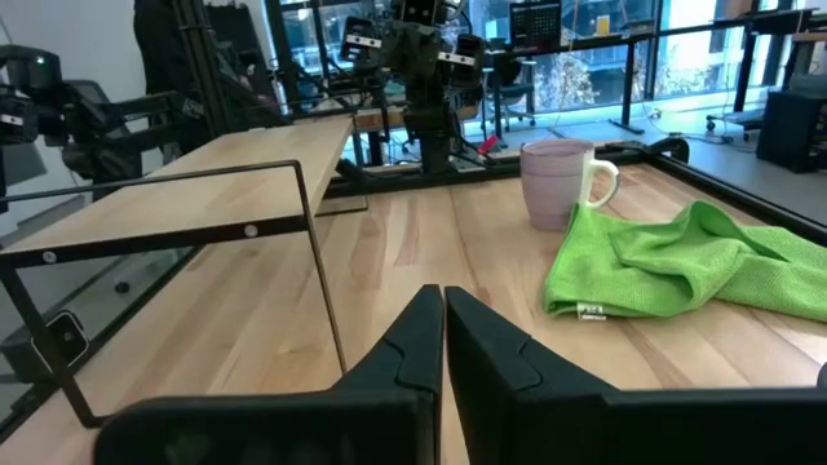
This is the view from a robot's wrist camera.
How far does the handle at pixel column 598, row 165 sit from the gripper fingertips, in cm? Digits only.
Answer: 44.5
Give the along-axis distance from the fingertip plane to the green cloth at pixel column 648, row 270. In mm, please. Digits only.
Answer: 252
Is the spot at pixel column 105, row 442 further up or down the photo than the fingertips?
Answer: down
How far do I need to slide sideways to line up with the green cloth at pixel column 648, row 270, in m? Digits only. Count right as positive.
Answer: 0.206
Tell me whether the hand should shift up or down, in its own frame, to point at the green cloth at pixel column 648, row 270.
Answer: down
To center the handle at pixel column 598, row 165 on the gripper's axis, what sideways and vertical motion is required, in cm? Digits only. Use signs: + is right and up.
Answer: 20.8, -4.4
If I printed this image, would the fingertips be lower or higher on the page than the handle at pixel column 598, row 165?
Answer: lower
